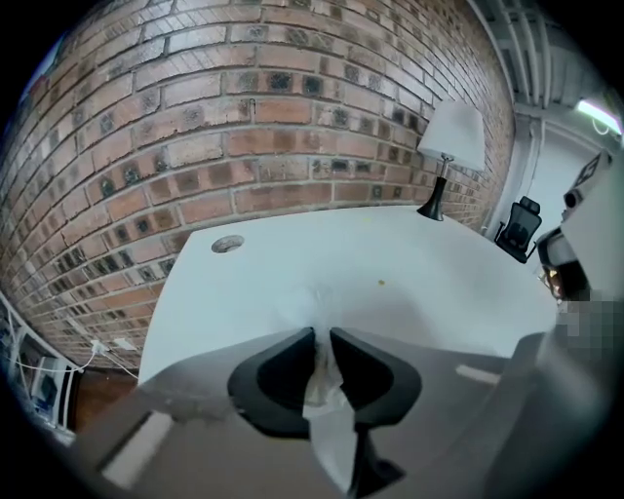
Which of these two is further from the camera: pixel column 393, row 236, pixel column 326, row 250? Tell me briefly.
Probably pixel column 393, row 236.
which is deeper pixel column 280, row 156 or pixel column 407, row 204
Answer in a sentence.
I'd go with pixel column 407, row 204.
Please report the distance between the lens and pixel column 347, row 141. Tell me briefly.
Depth: 30.0 cm.
